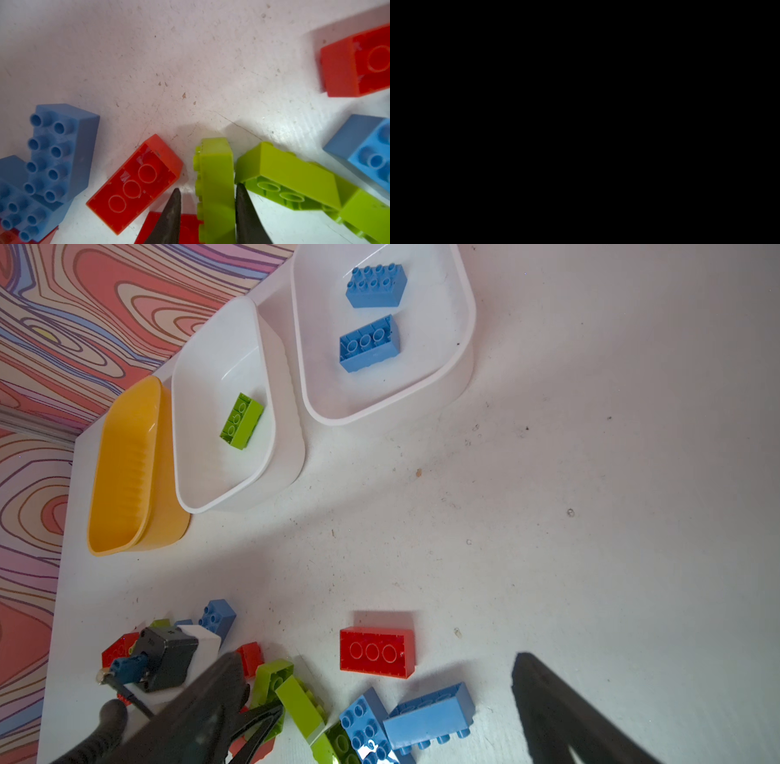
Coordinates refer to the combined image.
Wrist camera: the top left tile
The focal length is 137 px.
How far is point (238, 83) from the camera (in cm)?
10.1
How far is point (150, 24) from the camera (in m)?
0.099
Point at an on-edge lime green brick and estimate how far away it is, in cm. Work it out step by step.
Pixel: (216, 164)
Opposite edges: (195, 192), (234, 190)
Span in pixels = sqrt((234 - 195)**2 + (192 - 190)**2) = 39 px
Actual span ~ 2.3 cm
Depth = focal length * actual span / span in pixels = 137 * 2.3 / 39 = 8.1 cm
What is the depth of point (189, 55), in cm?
10.0
